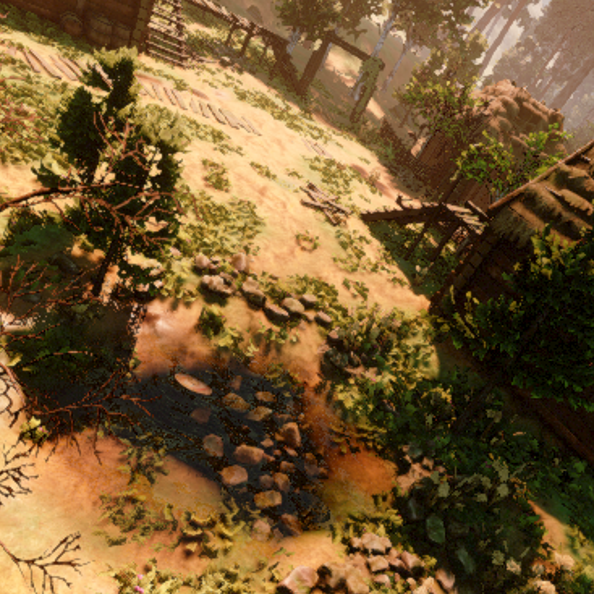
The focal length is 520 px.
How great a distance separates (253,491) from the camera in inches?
353

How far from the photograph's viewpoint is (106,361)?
967cm

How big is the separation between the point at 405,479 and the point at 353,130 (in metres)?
24.2

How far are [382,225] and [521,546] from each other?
38.1 feet

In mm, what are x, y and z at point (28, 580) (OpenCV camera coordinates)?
(-2977, 3212, 6022)

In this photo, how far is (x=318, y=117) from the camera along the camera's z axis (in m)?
28.5

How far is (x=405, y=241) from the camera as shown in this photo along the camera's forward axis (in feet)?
58.8

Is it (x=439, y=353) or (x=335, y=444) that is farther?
(x=439, y=353)

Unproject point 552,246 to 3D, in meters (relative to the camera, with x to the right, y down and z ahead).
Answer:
(4.79, -0.92, 9.21)

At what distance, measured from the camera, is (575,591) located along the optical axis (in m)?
8.52

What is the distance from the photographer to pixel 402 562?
7912 mm

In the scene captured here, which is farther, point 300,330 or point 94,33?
point 94,33

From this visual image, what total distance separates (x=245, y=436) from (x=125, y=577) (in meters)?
3.69

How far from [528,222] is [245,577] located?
9.91 metres

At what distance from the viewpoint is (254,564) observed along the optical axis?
25.1ft

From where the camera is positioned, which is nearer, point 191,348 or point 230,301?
point 191,348

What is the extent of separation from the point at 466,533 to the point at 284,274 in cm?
758

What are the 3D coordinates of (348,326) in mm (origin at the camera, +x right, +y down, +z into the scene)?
(1274, 720, 12031)

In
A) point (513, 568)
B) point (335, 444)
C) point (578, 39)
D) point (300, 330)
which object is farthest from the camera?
point (578, 39)

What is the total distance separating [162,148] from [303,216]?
802 centimetres

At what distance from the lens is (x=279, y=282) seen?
42.8 ft

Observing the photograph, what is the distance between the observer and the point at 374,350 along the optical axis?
12463 mm

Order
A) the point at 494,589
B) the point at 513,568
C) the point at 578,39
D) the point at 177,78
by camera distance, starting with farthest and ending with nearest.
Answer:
the point at 578,39, the point at 177,78, the point at 494,589, the point at 513,568
